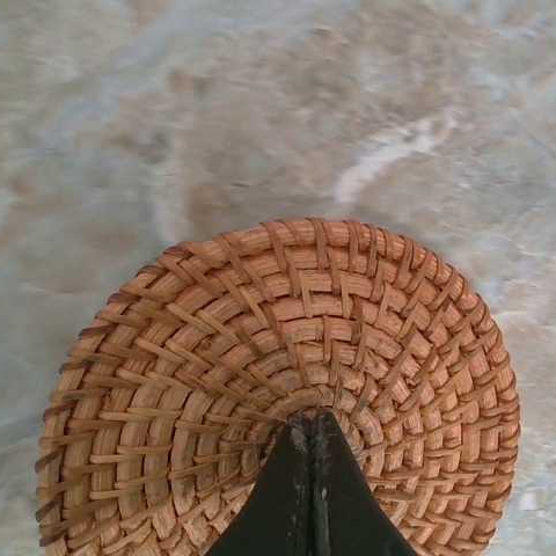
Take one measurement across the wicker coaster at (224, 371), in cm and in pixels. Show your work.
Real span ≈ 9.8 cm
Edges: (56, 386), (514, 386)
Span in the image = 514 - 56 = 458 px
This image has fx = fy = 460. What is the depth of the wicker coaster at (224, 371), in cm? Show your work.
Distance from the camera = focal length * real span / span in the image = 460 * 9.8 / 458 = 9.8 cm
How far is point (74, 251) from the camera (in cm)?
8.6
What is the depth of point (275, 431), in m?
0.094
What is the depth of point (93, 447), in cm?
8.7
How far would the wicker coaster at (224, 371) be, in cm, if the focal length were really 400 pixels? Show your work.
Distance from the camera = focal length * real span / span in the image = 400 * 9.8 / 458 = 8.6 cm
